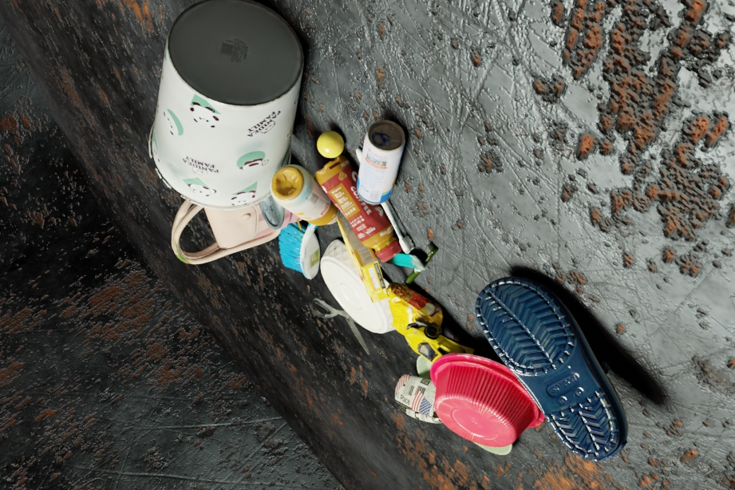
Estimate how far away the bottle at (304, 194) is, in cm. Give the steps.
Opposite edges: (279, 169), (328, 224)
True size parallel to the image plane ≈ 12.0 cm
Size in the image = √((328 - 279)² + (224 - 169)²) = 74 px
Focal length ≈ 730 px
Depth = focal length × true size / size in the image = 730 × 12.0 / 74 = 118.4 cm
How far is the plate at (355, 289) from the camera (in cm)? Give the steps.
Opposite edges: (328, 245), (394, 330)
True size parallel to the image plane ≈ 20.1 cm
Size in the image = √((394 - 328)² + (330 - 245)²) = 108 px
Depth = focal length × true size / size in the image = 730 × 20.1 / 108 = 135.9 cm
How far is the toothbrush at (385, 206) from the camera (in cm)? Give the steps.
Opposite edges: (359, 149), (410, 252)
True size parallel to the image plane ≈ 17.3 cm
Size in the image = √((410 - 359)² + (252 - 149)²) = 115 px
Depth = focal length × true size / size in the image = 730 × 17.3 / 115 = 109.8 cm
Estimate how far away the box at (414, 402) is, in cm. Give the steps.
Opposite edges: (418, 376), (418, 419)
True size parallel to the image plane ≈ 8.1 cm
Size in the image = 419 - 376 = 43 px
Depth = focal length × true size / size in the image = 730 × 8.1 / 43 = 137.5 cm
